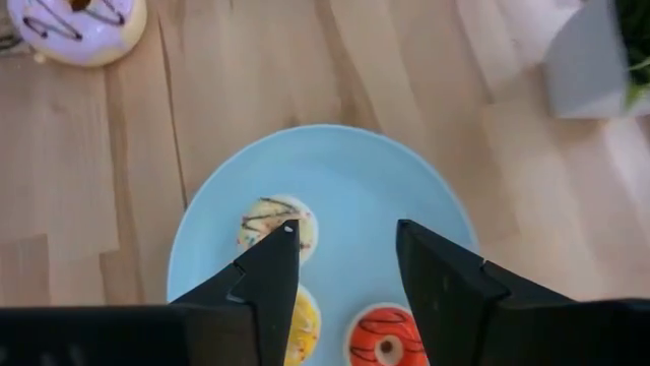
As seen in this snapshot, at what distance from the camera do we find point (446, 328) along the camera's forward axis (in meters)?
0.074

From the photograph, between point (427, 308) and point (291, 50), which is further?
point (291, 50)

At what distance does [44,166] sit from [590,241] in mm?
377

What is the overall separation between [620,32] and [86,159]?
1.096 ft

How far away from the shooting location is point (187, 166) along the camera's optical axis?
224 millimetres

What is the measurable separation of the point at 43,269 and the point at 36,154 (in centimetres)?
7.8

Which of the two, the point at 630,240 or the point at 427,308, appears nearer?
the point at 427,308

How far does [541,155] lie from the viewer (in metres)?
0.240

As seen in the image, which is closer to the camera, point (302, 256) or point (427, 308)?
point (427, 308)

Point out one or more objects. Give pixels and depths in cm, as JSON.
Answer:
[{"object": "sprinkled yellow donut", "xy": [266, 220], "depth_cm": 19.8}, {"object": "light-blue plate", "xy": [335, 162], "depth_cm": 22.6}]

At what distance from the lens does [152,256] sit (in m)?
0.210

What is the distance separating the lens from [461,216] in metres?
0.216

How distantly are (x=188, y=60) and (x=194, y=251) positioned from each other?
0.455 ft

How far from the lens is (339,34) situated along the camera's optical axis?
10.00 inches

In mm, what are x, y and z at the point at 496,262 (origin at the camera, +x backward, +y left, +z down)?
(-222, -116, 54)

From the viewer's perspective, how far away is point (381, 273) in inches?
8.37

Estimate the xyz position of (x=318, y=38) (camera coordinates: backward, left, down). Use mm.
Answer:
(-252, 4, -110)

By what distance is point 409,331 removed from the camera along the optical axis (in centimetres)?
19.1
